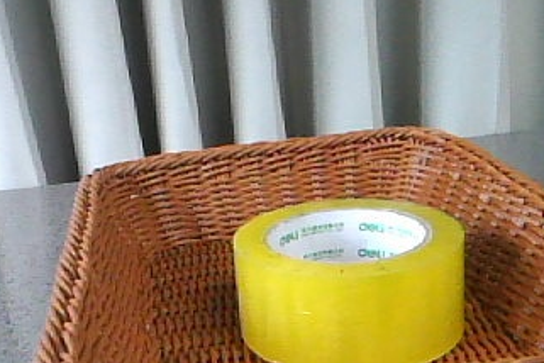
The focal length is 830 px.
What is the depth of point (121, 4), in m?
0.741
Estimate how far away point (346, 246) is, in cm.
44.5
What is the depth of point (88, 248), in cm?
40.3
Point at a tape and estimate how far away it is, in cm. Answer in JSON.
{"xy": [348, 282], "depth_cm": 35.4}
